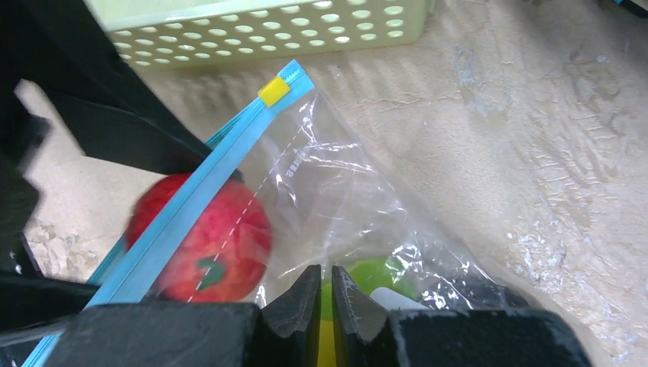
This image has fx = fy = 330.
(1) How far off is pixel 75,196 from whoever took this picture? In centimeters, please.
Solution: 26.2 cm.
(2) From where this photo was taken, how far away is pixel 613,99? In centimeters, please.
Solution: 18.1 cm.
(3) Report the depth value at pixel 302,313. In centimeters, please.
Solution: 8.4 cm.
